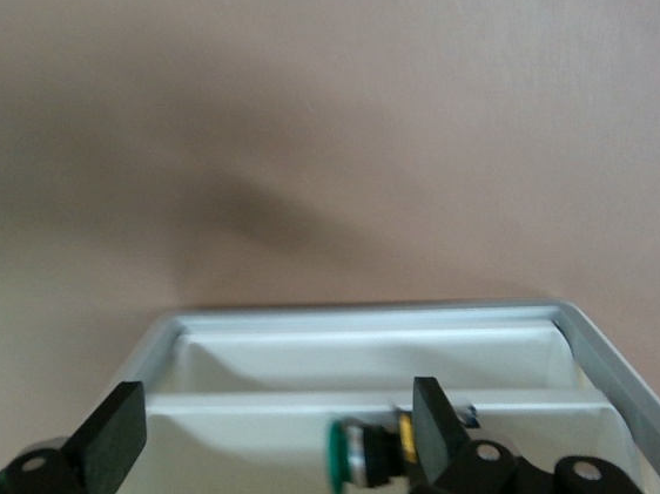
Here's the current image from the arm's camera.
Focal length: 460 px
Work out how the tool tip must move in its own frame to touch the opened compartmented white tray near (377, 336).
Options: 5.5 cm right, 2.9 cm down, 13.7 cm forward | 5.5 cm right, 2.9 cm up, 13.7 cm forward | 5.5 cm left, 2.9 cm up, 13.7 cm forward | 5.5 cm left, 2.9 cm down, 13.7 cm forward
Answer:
5.5 cm right, 2.9 cm down, 13.7 cm forward
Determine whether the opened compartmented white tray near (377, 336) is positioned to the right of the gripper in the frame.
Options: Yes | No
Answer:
Yes
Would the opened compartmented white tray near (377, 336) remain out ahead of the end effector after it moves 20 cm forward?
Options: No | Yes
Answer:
No
